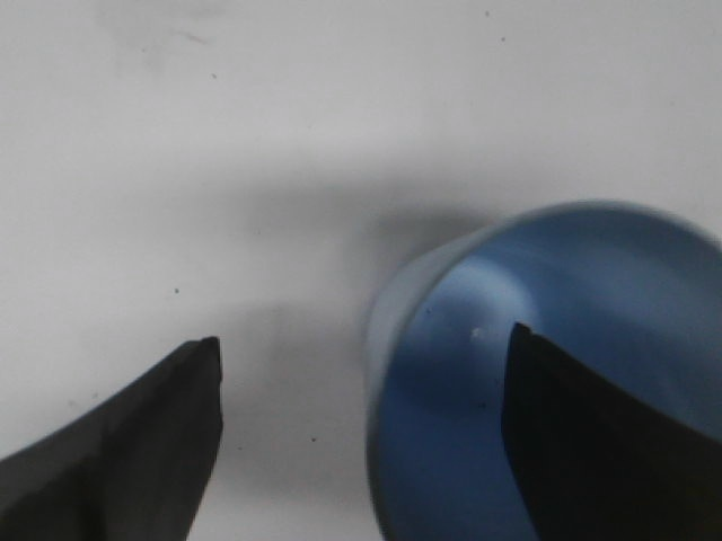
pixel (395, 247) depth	17.1 centimeters
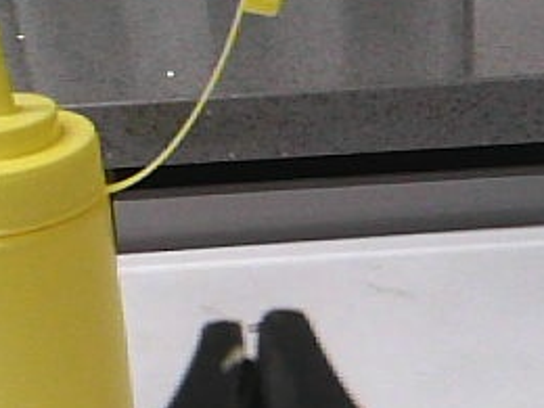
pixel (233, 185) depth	62.2 centimeters
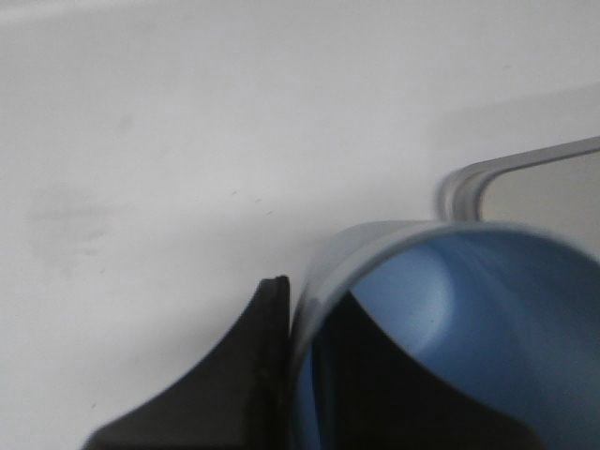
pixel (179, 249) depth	24.3 centimeters
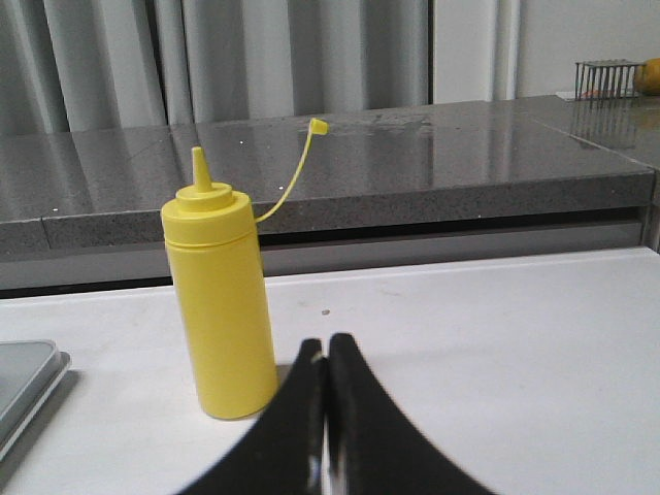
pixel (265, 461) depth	6.8 centimeters
